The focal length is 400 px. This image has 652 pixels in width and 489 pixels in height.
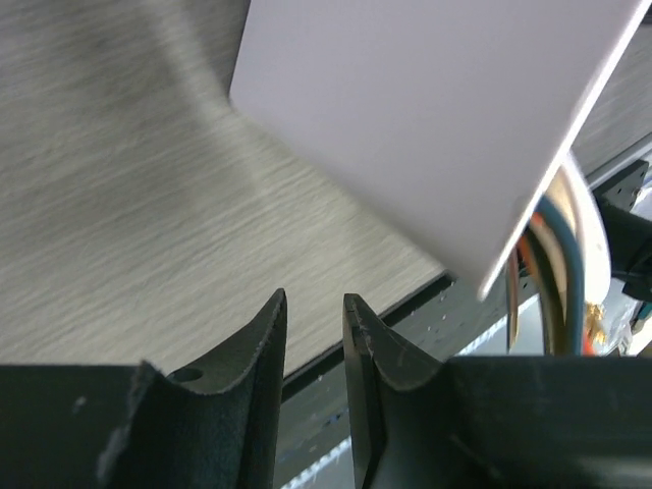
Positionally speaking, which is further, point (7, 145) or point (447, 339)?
point (447, 339)

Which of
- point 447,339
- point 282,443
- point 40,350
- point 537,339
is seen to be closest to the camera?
point 40,350

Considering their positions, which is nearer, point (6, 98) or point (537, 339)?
point (6, 98)

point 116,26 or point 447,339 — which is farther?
point 447,339

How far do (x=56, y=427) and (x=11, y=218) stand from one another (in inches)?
5.83

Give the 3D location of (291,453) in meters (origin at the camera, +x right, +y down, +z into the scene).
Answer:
(-0.029, 0.172, 0.331)

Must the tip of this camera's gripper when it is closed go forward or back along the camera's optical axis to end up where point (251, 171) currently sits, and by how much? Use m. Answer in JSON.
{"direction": "forward", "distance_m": 0.038}

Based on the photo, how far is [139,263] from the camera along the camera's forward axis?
0.179 m

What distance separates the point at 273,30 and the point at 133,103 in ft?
0.190

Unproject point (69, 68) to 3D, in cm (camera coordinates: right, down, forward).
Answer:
(-8.5, -5.9, 13.1)

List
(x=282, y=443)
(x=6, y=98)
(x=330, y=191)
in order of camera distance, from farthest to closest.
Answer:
(x=282, y=443) → (x=330, y=191) → (x=6, y=98)

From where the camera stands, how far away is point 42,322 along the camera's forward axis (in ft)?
0.550

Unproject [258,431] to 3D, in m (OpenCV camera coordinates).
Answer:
(-0.012, 0.033, 0.071)

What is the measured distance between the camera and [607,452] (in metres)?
0.030

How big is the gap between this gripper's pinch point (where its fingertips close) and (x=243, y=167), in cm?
7.3

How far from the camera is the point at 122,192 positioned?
16.0 centimetres

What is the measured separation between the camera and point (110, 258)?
170 millimetres

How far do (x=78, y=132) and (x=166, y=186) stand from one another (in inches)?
1.47

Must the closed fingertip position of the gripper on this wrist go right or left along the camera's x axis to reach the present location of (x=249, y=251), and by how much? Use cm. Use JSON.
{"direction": "left", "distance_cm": 3.7}

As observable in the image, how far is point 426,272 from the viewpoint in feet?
1.020

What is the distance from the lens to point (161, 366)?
8.44 inches

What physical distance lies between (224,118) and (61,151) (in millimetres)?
61

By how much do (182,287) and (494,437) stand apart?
18.7 centimetres

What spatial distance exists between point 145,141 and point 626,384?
0.164 meters

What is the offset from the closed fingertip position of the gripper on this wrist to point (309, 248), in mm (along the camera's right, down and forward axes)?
(-7, -17, 82)

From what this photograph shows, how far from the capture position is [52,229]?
0.152 meters

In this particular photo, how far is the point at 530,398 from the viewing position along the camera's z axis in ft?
0.107
